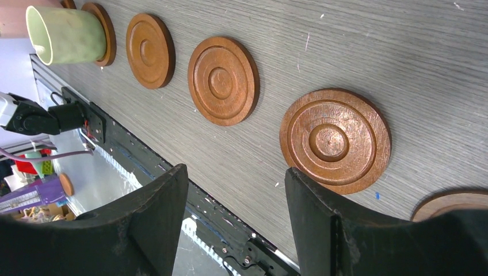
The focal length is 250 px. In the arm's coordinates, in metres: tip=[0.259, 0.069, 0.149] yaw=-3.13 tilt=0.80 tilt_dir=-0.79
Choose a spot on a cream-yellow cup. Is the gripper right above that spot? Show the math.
Cream-yellow cup: at (67, 34)
Going straight down, the gripper lands at: (314, 124)
Offset right in the image ~ -0.384 m
Offset up in the image ~ 0.098 m
Image right, in the arm's axes = (cos(yaw), sin(yaw)) = (cos(-3.13), sin(-3.13)) = (-1.000, -0.012)
Image up, in the arm's axes = (-sin(yaw), cos(yaw)) = (0.012, -1.000)
Move = offset right * image right + offset up * image up = -0.384 * (-1.000, -0.012) + 0.098 * (0.012, -1.000) = (0.385, -0.093) m
Target = tip + move = (0.259, 0.069) + (0.385, -0.093) = (0.644, -0.024) m
Length of the move = sqrt(0.385**2 + (-0.093)**2) = 0.396 m
Lined up (within 0.02 m)? 0.396 >= 0.02, so no
